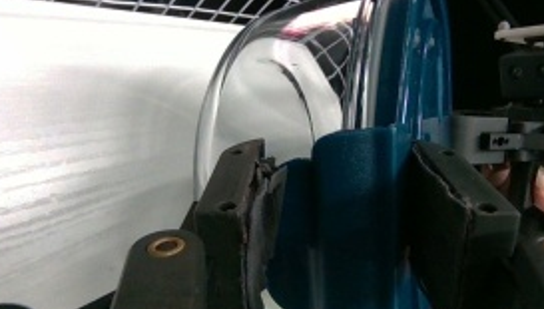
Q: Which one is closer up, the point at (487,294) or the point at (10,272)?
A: the point at (487,294)
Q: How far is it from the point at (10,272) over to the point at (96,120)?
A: roughly 0.172 m
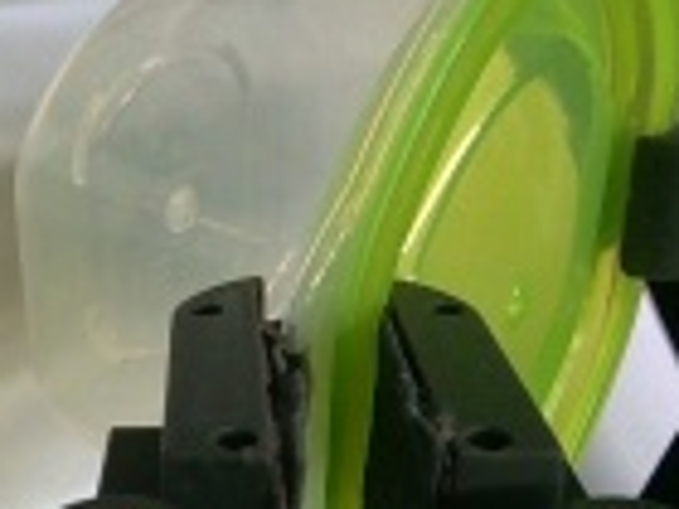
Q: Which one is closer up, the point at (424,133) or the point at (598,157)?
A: the point at (424,133)
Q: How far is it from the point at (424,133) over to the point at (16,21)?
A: roughly 0.191 m
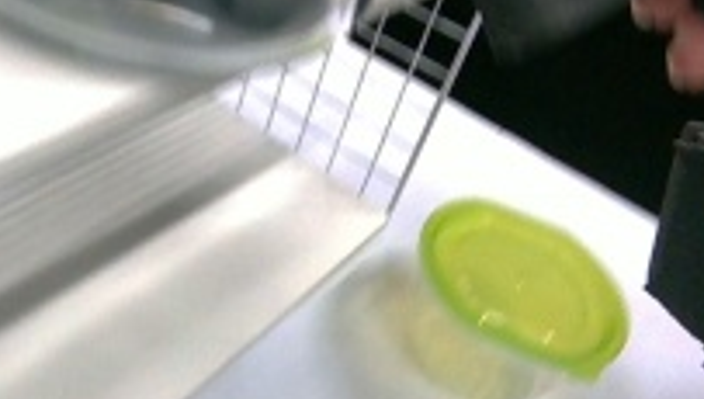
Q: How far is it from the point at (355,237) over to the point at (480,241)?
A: roughly 0.073 m
